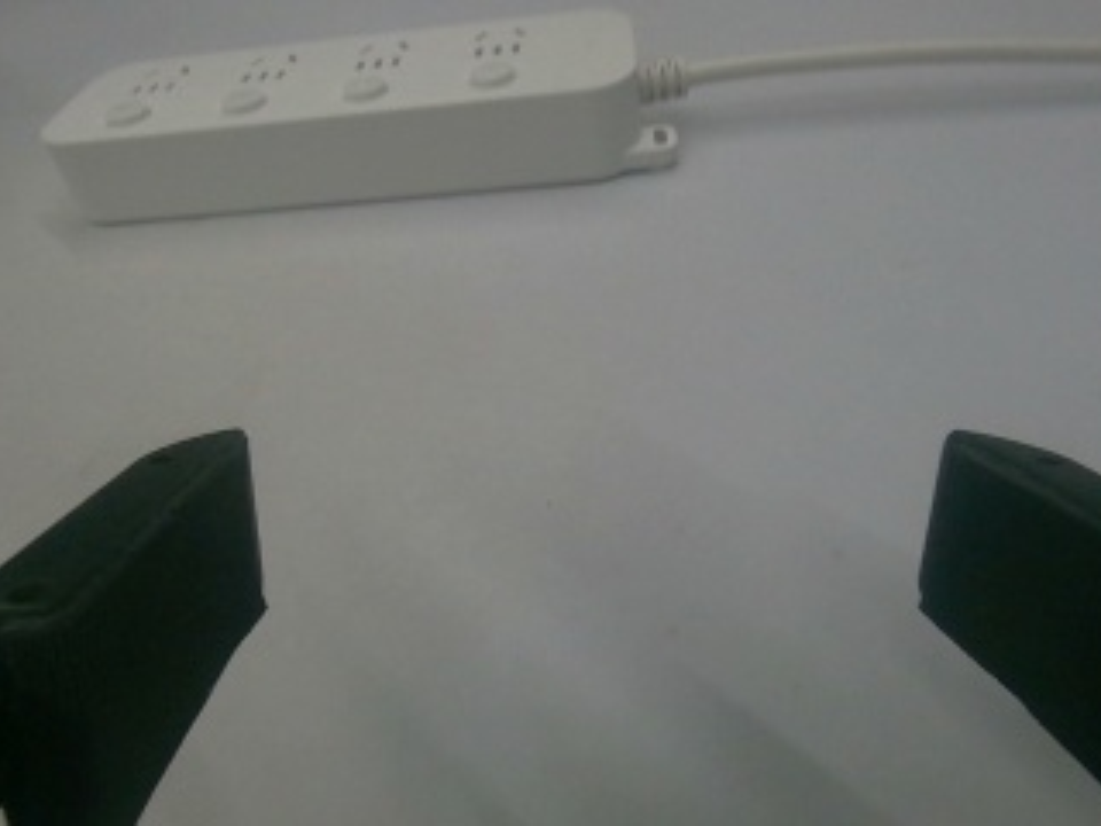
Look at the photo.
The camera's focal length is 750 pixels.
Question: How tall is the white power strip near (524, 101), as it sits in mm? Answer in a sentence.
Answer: It's 34 mm tall.

